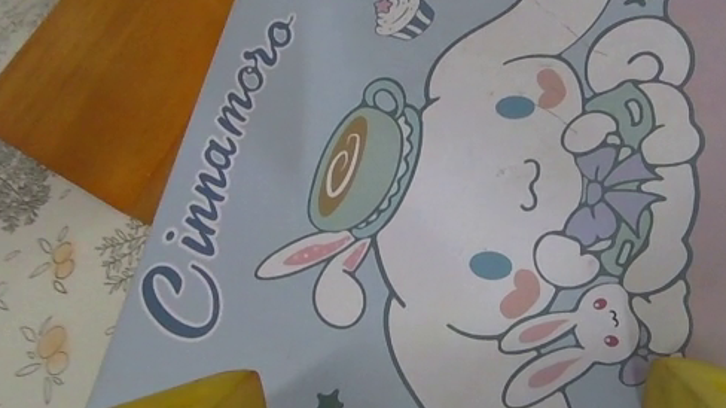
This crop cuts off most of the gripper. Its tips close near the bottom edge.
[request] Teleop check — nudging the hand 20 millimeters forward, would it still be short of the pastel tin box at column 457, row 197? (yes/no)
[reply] yes
